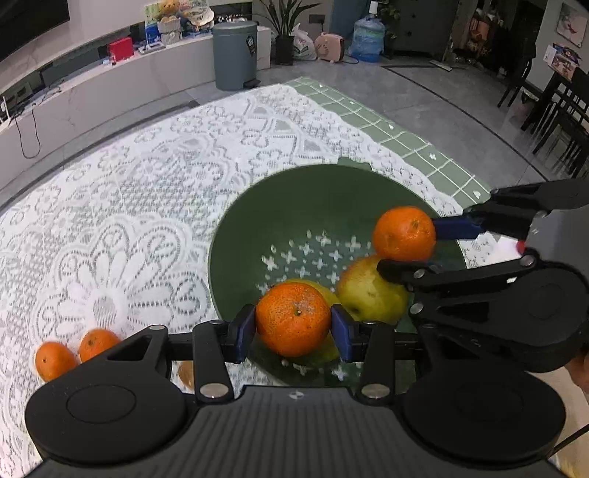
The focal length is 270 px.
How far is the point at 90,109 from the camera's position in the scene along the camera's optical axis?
3.449 ft

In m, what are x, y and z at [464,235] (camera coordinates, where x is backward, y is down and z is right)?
(-0.163, -0.007, 0.116)

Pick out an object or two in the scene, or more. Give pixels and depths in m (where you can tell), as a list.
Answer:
- green bowl (258, 221): 0.235 m
- grey pedal bin (235, 55): 1.202 m
- white lace cloth (147, 184)

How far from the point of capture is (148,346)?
0.252 feet

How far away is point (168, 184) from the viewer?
0.33m

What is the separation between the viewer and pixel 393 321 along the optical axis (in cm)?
20.3

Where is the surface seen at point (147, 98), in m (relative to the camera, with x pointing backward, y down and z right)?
(-1.255, -0.851, -0.858)

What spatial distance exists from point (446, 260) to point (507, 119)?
2.64 meters

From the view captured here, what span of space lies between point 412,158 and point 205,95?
1.37m

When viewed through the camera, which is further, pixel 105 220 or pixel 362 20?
pixel 362 20

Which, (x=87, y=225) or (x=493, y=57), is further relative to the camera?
(x=493, y=57)

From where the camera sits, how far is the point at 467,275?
0.11 meters

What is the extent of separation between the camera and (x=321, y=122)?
437 mm

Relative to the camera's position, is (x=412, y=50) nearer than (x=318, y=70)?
No

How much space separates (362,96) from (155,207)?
5.046 ft

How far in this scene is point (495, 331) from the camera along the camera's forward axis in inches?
3.08

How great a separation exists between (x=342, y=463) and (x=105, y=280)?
29.8 cm

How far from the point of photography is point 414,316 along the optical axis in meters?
0.12
